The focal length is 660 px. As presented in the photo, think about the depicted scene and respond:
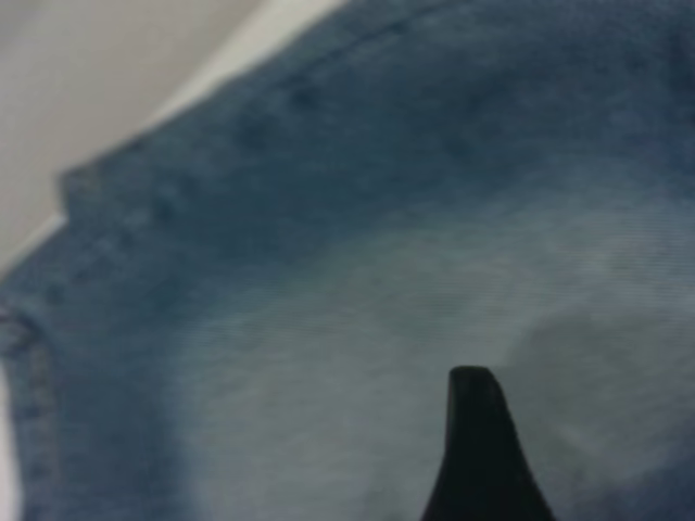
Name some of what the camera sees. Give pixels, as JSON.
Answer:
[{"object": "denim", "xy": [326, 271]}]

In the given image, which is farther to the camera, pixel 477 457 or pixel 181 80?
pixel 181 80

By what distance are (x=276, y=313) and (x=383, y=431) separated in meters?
0.053

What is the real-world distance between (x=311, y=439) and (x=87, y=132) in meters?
0.161

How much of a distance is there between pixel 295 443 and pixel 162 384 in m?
0.055

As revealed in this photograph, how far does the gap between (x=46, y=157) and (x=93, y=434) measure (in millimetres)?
121

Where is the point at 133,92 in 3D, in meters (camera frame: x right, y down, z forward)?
(-0.090, -0.071, 0.272)

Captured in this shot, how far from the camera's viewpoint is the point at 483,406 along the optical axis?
4.18 inches

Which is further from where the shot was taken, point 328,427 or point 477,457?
point 328,427

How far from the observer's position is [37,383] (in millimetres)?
250

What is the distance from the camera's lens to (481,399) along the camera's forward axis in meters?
0.108

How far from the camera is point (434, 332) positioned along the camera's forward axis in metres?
0.200

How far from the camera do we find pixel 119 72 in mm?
275

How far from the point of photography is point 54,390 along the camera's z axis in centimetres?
24.7

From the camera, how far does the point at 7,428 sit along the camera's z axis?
0.843ft

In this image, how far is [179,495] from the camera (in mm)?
223

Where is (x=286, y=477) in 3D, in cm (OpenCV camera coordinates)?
(-2.1, 6.6, 21.1)

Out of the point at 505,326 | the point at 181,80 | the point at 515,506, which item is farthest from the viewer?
the point at 181,80
